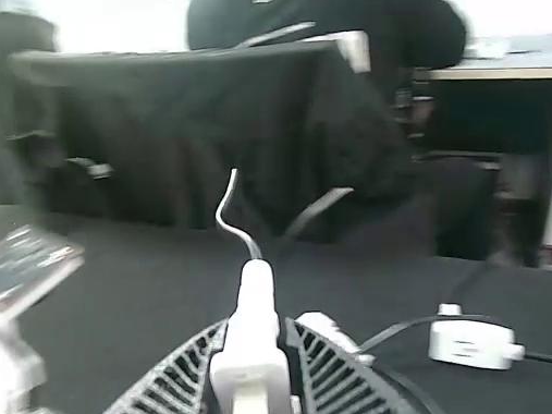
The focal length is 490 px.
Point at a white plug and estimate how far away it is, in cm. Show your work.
Location: (471, 343)
Edges: (430, 336), (524, 352)
Size in the image = sqrt((524 - 430)**2 + (352 - 336)**2) = 95 px
Real size ~ 6.8 cm
Depth = focal length * real size / size in the image = 490 * 6.8 / 95 = 35.1 cm
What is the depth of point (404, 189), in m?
0.532
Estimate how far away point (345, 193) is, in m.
0.537
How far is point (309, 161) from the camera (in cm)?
53.2
